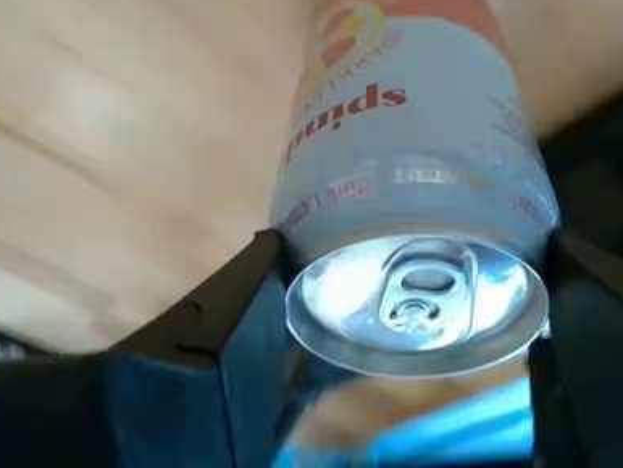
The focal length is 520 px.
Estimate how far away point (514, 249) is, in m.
0.093
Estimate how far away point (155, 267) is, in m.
0.295
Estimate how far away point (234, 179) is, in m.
0.249
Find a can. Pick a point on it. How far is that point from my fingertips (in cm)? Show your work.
Where the fingertips would meet: pixel (413, 267), depth ≈ 10.9 cm
Can: pixel (415, 208), depth ≈ 9.2 cm
Forward = object depth - fingertip depth = 9.2 - 10.9 = -1.7 cm
Right of the fingertips ≈ -0.1 cm
Down from the fingertips ≈ -1.3 cm
Distance = √(forward² + right² + down²) = √((-1.7)² + (-0.1)² + (-1.3)²) = 2.1 cm
